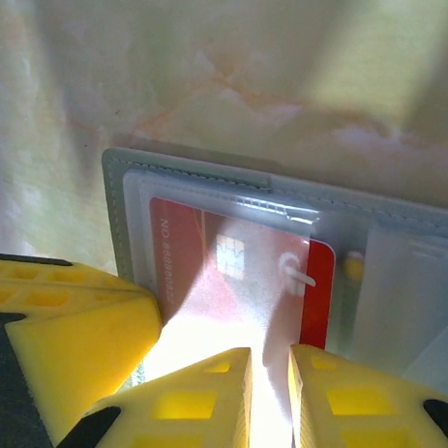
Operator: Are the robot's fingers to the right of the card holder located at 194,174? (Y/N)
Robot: Y
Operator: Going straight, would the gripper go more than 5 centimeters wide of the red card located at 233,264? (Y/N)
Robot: N
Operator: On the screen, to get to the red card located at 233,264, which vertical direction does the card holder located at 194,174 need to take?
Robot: down
